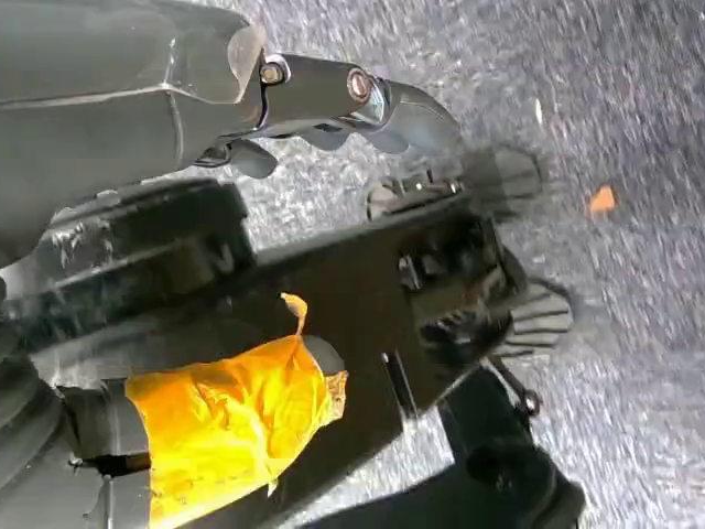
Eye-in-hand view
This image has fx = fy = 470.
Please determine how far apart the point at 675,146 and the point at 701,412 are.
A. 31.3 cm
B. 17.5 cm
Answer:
A.
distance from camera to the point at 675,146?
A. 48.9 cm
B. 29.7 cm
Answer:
A.
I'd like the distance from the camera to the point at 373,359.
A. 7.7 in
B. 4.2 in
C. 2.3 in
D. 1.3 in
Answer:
A.
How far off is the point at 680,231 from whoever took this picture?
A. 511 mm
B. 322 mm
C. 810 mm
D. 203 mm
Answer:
A.
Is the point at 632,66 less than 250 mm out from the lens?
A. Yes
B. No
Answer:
B.
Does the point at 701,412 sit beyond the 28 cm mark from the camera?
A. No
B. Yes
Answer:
B.
